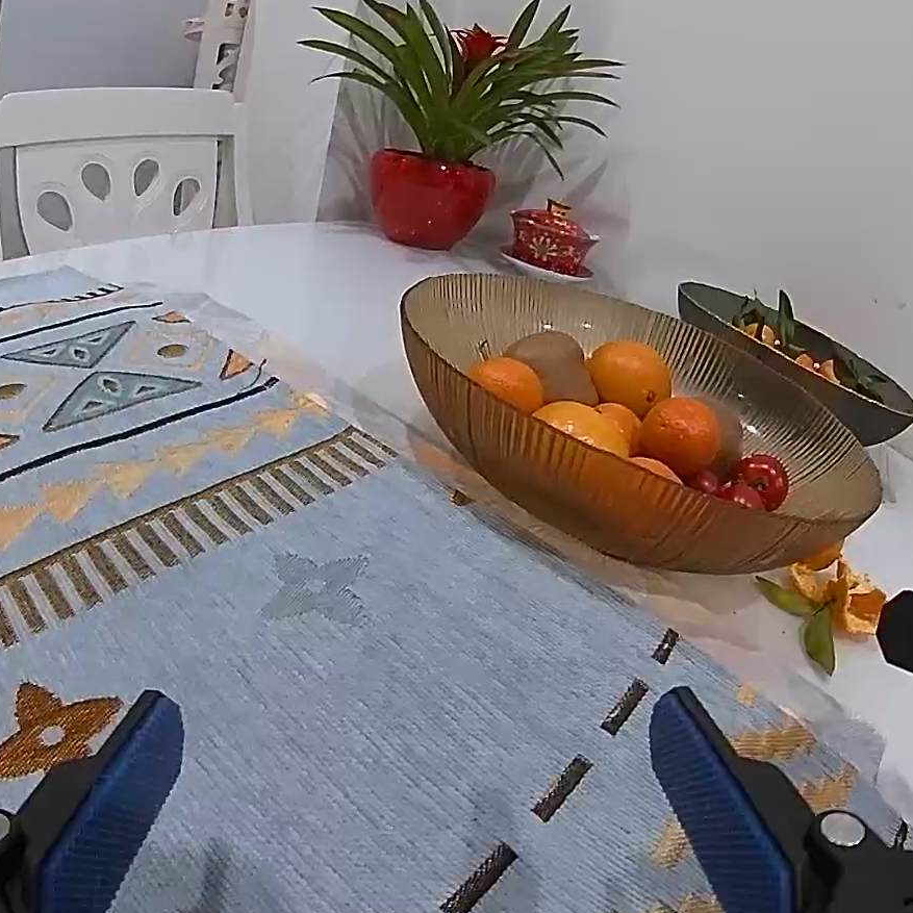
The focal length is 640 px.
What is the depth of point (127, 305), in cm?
36.8
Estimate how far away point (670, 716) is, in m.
0.103
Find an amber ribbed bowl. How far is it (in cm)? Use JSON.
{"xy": [593, 495], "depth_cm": 22.5}
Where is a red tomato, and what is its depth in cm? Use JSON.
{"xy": [761, 472], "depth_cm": 31.5}
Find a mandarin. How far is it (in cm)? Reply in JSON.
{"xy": [680, 433], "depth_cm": 30.1}
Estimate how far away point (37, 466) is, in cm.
23.6
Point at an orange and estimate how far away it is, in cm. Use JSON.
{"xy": [501, 373], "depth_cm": 31.2}
